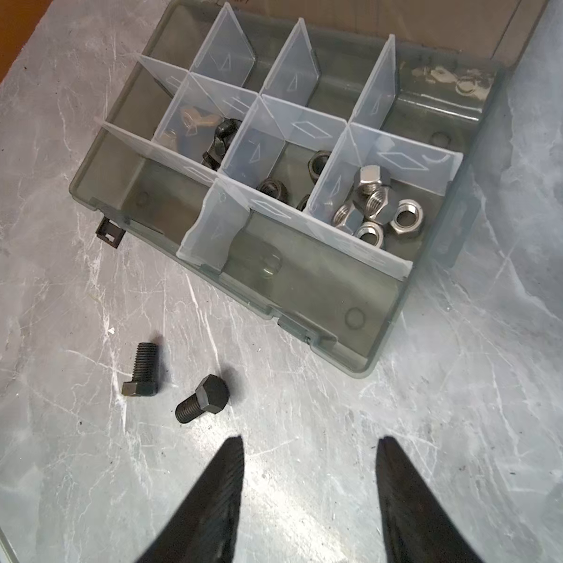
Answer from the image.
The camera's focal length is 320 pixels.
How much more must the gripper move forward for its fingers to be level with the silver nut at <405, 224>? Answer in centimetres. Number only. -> 15.9
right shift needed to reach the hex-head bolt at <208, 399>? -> No.
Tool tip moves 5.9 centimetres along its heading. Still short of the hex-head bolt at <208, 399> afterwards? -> Yes.
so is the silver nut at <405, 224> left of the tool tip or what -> No.
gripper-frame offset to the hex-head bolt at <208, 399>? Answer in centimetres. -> left 7.1, down 9.3, forward 10.6
